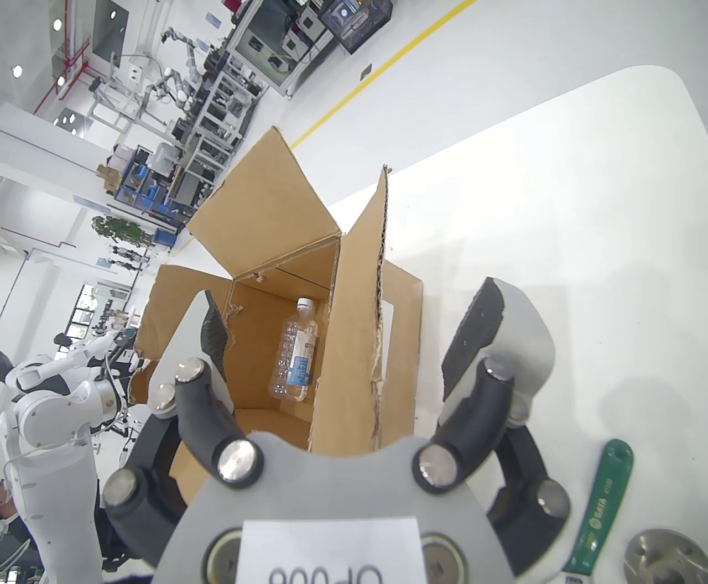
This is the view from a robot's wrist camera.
Query: does the green wrench seen at x=599, y=498 sit closer to the lens than point x=164, y=187 does
Write 1 for yes and 0 for no.
Result: 1
Query: In this photo, does point x=316, y=304 lie less than 100 centimetres from the point the shot was taken from? Write 1 for yes and 0 for no.
Result: 1
Query: Measure the straight-line distance from point x=316, y=304 to the green wrench seen at x=599, y=498. Spell it out.
Result: forty-four centimetres
Query: Distance of point x=99, y=294 from the lens? Spell it out.
Result: five hundred forty-seven centimetres
Query: Say the depth of point x=632, y=270. Spell it out.
Result: twenty-one centimetres
Query: How much distance separates the camera from point x=112, y=201? Spell it out.
Result: four hundred ninety-one centimetres
Query: Quick one: depth of point x=517, y=46? Spell it out.
Result: one hundred seven centimetres
